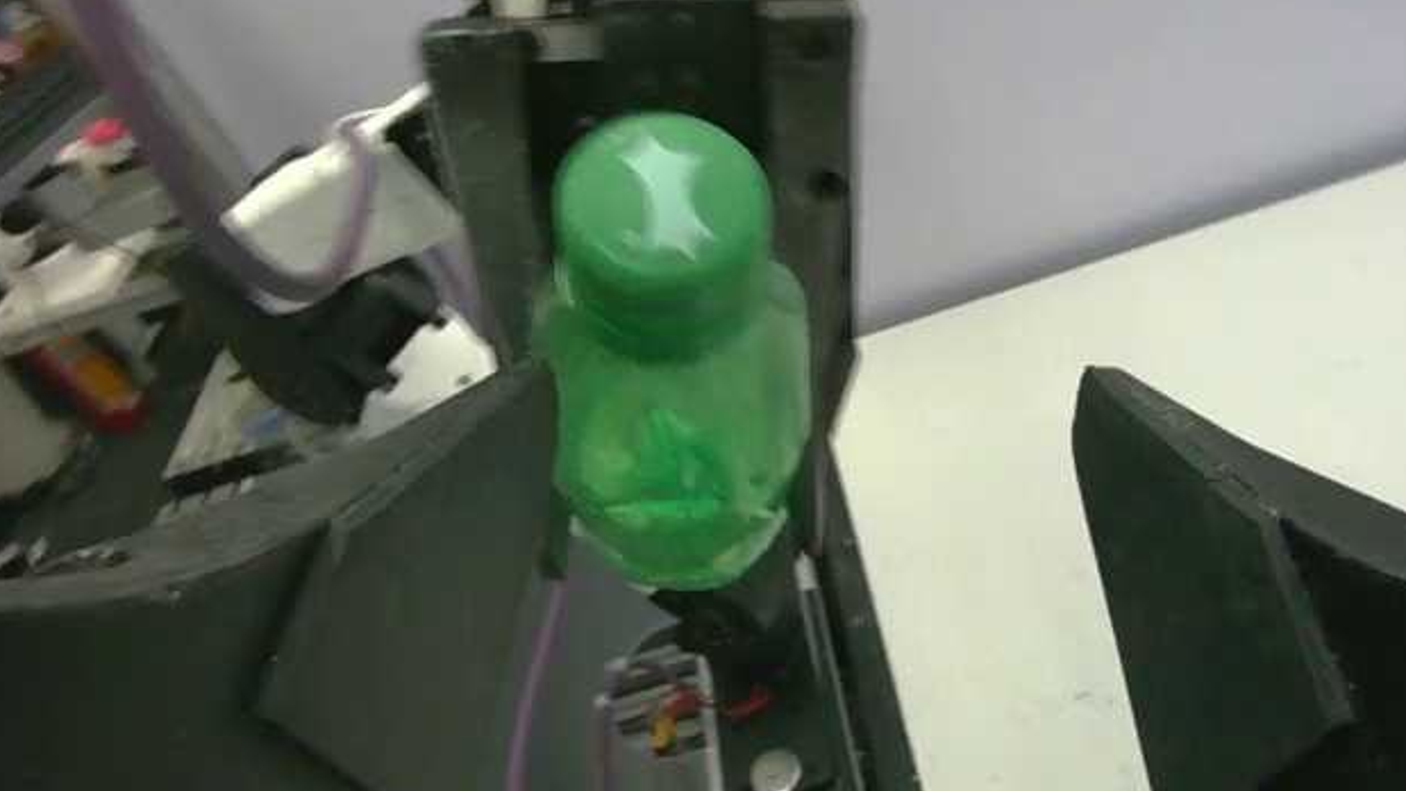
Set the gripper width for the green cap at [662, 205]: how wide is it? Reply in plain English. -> The physical width of the green cap at [662, 205] comes out to 3.1cm.
